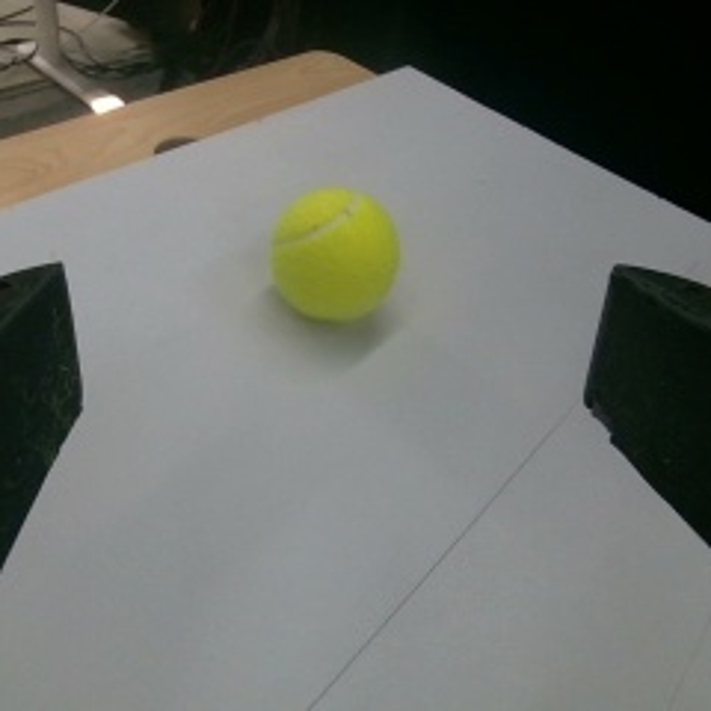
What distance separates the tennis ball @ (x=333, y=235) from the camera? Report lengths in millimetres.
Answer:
Roughly 298 millimetres.
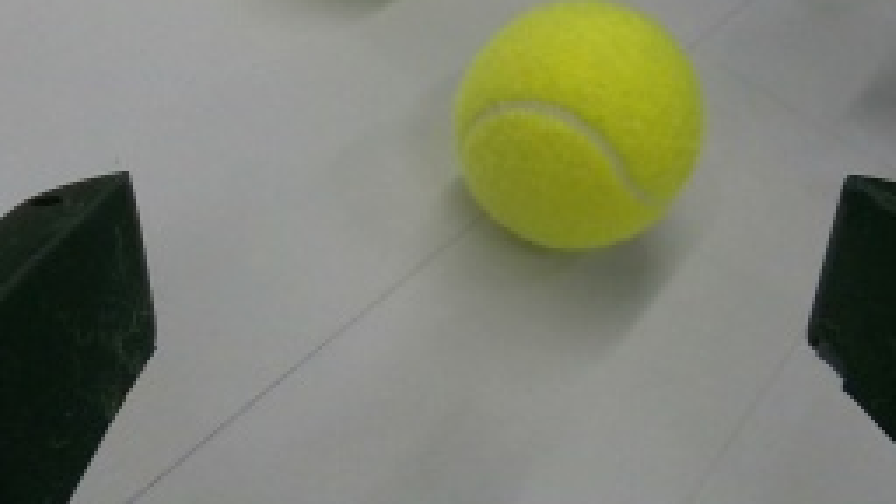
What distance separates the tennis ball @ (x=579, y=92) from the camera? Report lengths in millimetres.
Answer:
Roughly 176 millimetres.
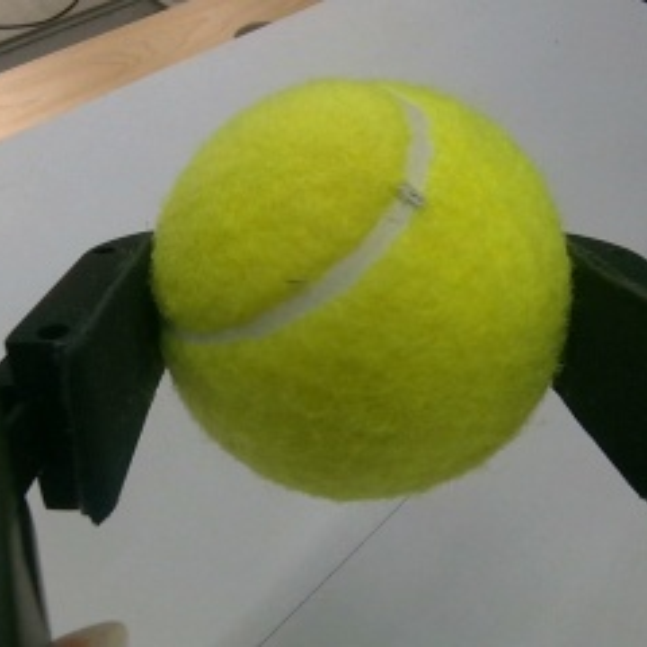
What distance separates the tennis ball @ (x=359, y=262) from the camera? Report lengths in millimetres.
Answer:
Roughly 77 millimetres.
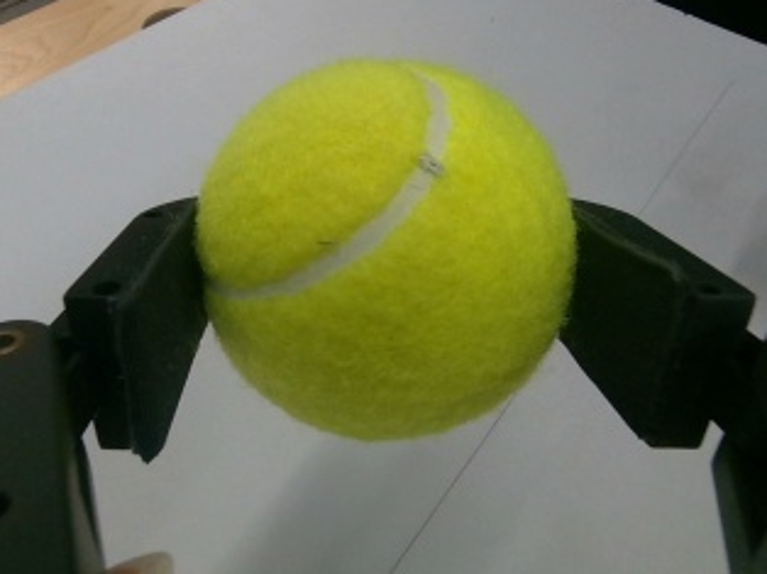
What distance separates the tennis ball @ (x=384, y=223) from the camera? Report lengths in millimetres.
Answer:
Roughly 77 millimetres.
